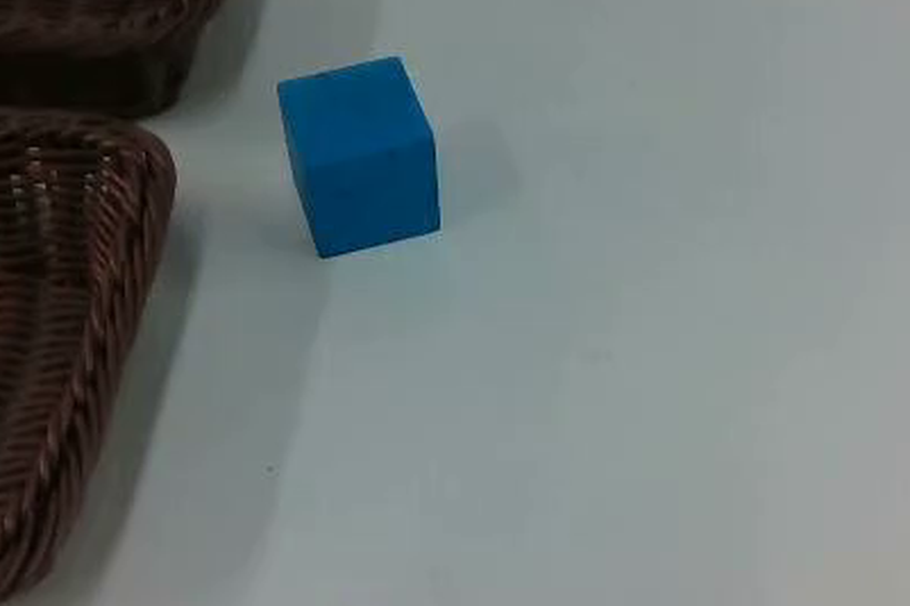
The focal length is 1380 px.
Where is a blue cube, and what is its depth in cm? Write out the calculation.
Position in the image: (359, 155)
Edge pixels: (342, 69), (384, 243)
Size in pixels = √((384 - 342)² + (243 - 69)²) = 179 px
Physical size ≈ 6.7 cm
Distance = focal length · physical size / size in pixels = 1380 · 6.7 / 179 = 51.7 cm
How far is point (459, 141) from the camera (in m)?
0.564
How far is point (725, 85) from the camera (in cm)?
58.1
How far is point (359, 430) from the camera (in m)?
0.473
